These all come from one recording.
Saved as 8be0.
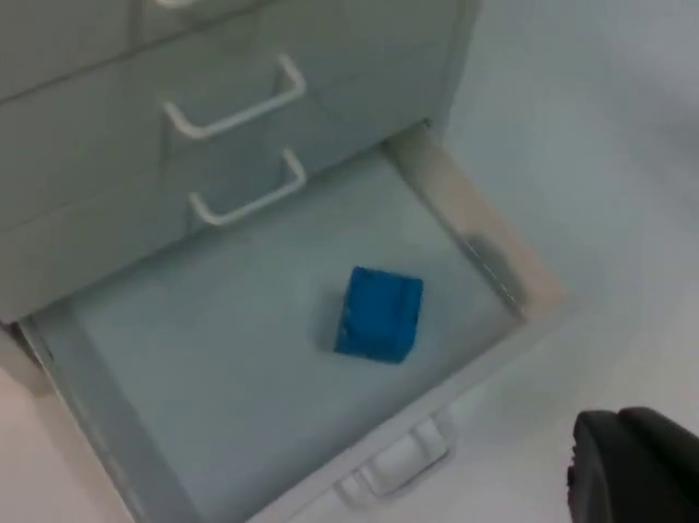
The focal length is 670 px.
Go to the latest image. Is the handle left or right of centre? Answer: left
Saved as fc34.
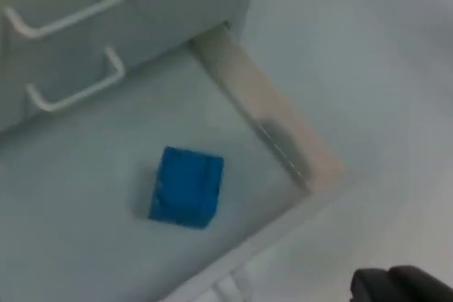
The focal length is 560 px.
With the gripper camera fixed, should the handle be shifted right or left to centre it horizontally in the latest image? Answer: right
